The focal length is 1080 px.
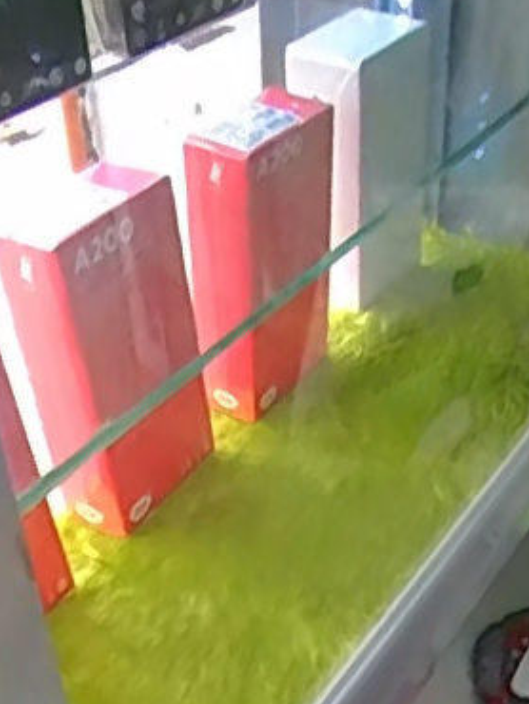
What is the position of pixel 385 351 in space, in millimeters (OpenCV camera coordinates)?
(84, 0, 747)

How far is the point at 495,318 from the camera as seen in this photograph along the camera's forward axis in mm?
775

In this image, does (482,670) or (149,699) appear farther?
(482,670)

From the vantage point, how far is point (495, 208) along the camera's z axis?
83.5 centimetres

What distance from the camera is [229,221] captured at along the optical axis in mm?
644

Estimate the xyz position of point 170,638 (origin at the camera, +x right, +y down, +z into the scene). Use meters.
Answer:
(-0.049, 0.148, 0.555)

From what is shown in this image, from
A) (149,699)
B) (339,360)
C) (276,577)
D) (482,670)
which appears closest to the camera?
(149,699)

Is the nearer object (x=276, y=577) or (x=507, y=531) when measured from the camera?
(x=276, y=577)

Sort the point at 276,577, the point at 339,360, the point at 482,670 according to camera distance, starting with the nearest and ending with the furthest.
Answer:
the point at 276,577, the point at 339,360, the point at 482,670

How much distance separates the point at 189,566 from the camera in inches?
23.38

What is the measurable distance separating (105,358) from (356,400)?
20.0 cm

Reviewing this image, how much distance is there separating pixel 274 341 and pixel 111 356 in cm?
16.6

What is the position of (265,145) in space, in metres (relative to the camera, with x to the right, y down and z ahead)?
(0.001, -0.113, 0.612)

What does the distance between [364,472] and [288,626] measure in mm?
126

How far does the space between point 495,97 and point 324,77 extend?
186mm

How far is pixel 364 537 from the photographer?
0.607 metres

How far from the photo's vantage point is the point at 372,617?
0.561m

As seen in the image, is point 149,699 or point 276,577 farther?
point 276,577

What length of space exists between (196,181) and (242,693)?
292 millimetres

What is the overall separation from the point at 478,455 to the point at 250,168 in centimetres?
22.1

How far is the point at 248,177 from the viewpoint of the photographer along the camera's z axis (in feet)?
2.014

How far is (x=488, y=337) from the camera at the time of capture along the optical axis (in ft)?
2.470

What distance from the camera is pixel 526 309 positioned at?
0.780m
